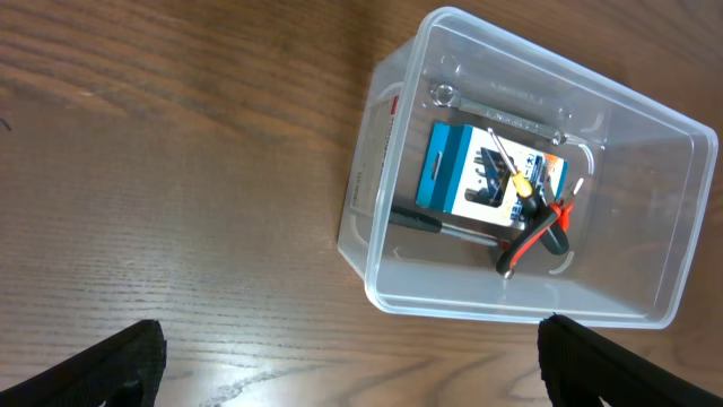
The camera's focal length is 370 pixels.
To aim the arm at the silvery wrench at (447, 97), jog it 0.07 m to the right and 0.01 m up.
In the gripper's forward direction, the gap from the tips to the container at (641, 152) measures 0.29 m.
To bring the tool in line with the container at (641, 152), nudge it right.
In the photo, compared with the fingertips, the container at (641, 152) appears higher.
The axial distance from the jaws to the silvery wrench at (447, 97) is 0.27 m.
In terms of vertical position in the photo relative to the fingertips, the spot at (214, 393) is further down.
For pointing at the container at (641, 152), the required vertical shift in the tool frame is down.
